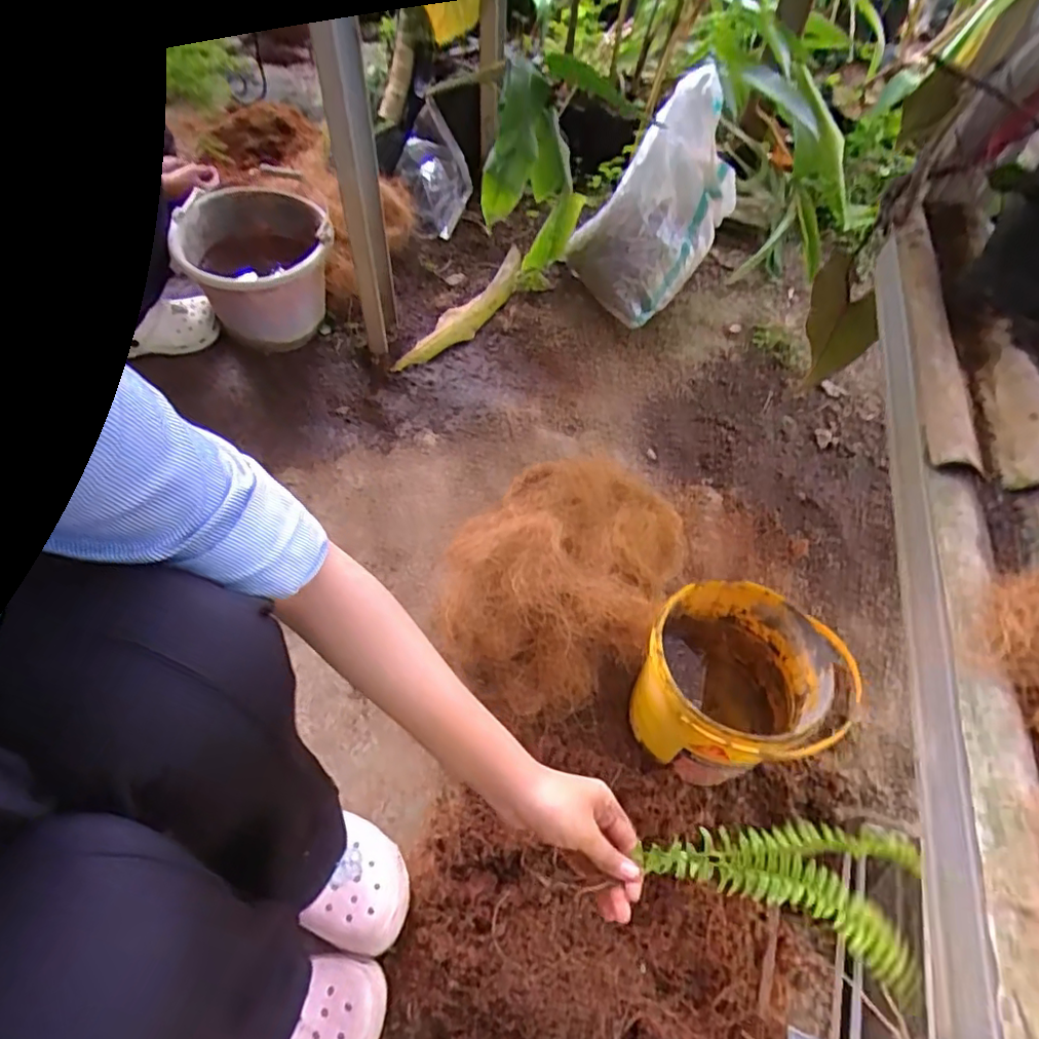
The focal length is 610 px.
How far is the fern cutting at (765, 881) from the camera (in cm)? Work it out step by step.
Endpoints: (640, 846), (921, 997)
Actual span ≈ 23.9 cm
Span in pixels = √((921 - 640)² + (997 - 846)²) = 319 px
Depth = focal length · actual span / span in pixels = 610 · 23.9 / 319 = 45.7 cm
